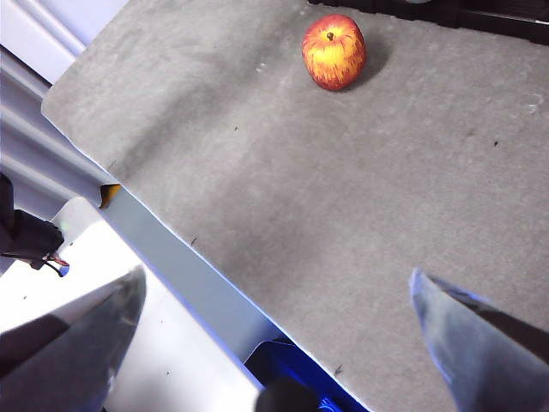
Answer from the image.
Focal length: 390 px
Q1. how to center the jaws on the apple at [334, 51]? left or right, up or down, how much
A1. 5.6 cm right; 7.5 cm up

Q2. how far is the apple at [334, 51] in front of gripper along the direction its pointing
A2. 32.2 cm

